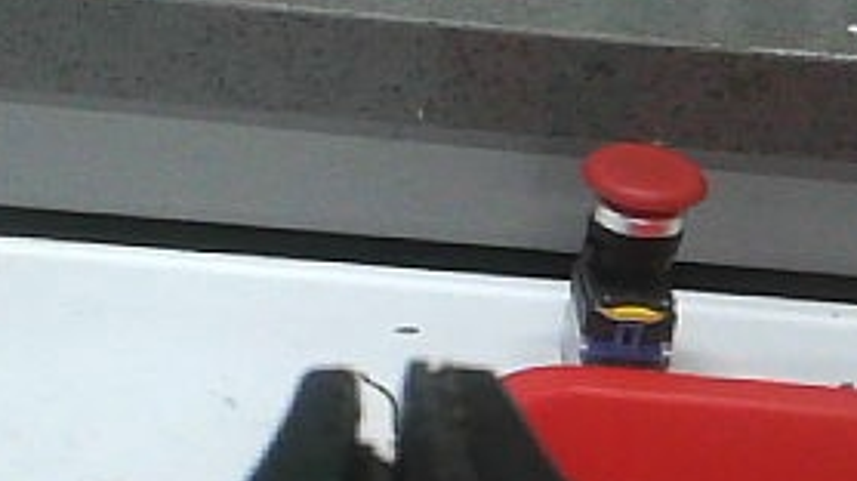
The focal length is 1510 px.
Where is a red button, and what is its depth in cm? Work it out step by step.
Pixel: (639, 177)
Edges: (582, 173), (708, 187)
Size in the image = √((708 − 582)² + (187 − 173)²) = 127 px
Physical size ≈ 3.9 cm
Depth = focal length × physical size ÷ size in the image = 1510 × 3.9 ÷ 127 = 46.4 cm
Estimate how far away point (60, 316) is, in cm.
50.8
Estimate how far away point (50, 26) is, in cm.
52.6
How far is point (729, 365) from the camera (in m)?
0.52
